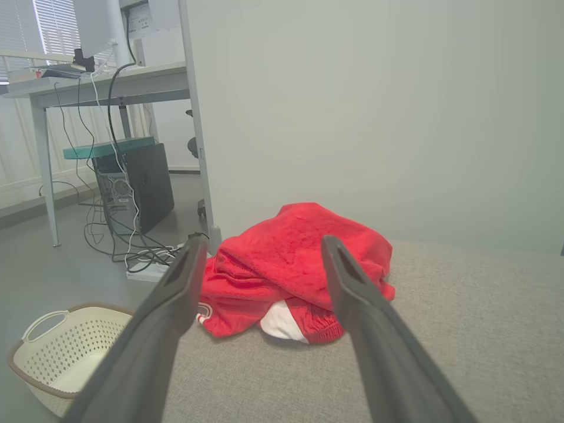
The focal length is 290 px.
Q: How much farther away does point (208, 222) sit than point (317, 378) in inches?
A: 29.3in
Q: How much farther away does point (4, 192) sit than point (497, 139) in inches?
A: 50.4in
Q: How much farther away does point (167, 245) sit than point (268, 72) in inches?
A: 27.3in
